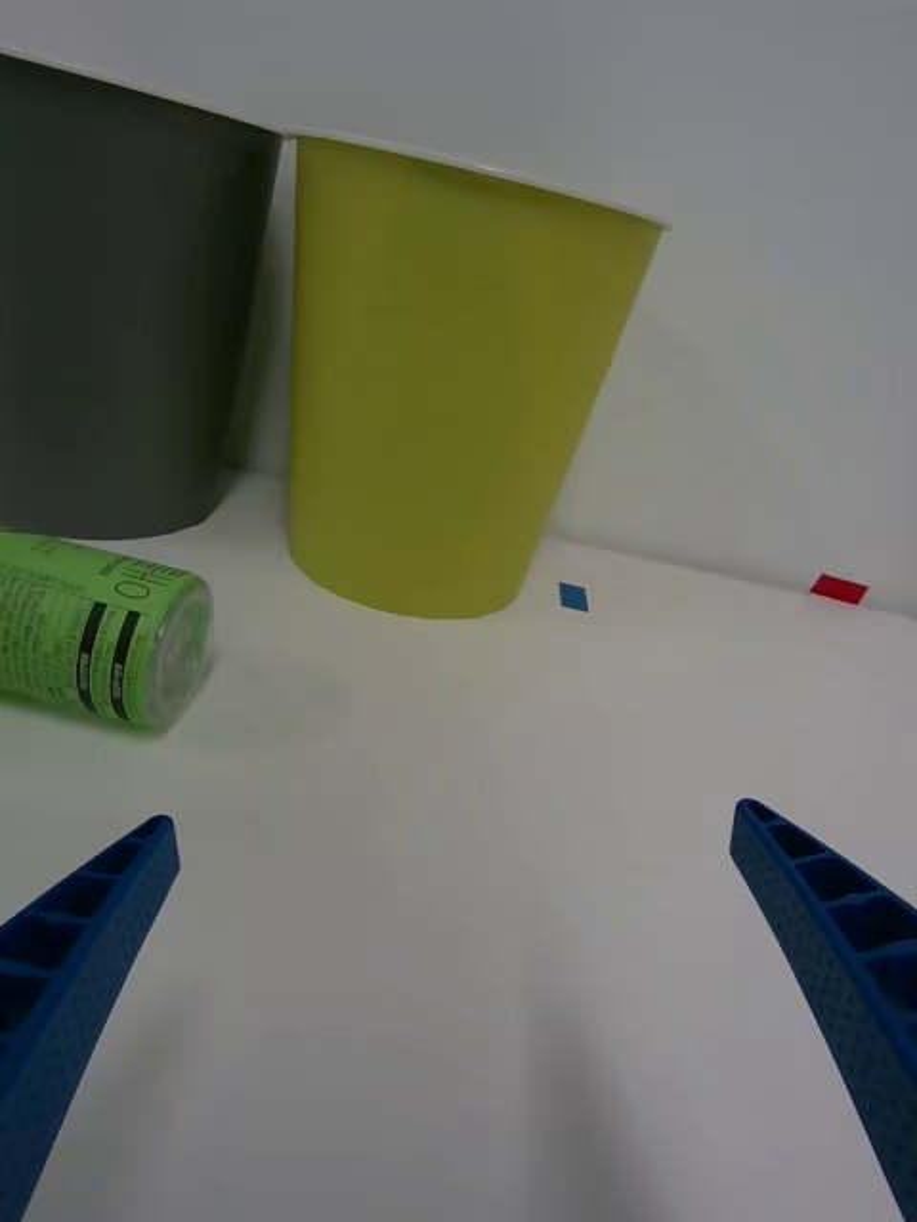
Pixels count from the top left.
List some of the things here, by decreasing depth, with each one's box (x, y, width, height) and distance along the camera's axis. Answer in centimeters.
1. yellow bucket: [290, 137, 373, 480], 35.1 cm
2. dark gray bucket: [0, 55, 281, 483], 34.7 cm
3. green bottle: [0, 531, 212, 198], 27.1 cm

